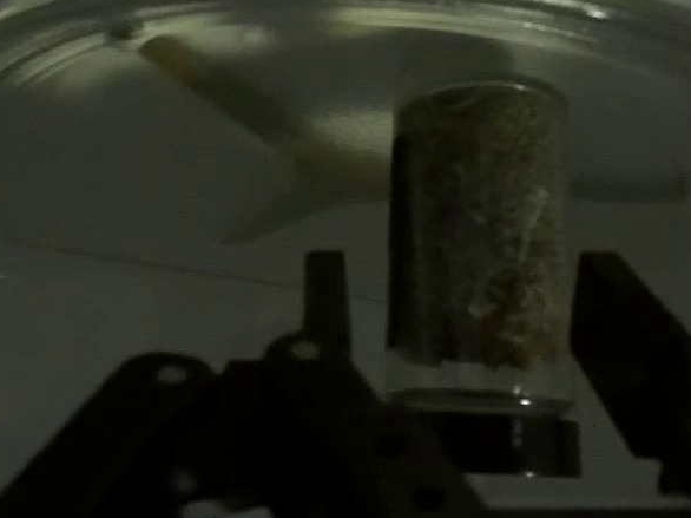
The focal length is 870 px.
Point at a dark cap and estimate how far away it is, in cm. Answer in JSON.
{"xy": [515, 446], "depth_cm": 19.0}
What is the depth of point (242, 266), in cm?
42.8
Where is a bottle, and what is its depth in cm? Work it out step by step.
Location: (480, 246)
Edge pixels: (472, 86), (484, 474)
Size in pixels = √((484 - 472)² + (474 - 86)²) = 388 px
Real size ≈ 9.4 cm
Depth = focal length × real size / size in pixels = 870 × 9.4 / 388 = 21.1 cm
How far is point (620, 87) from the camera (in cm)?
21.4
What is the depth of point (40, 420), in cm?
41.0
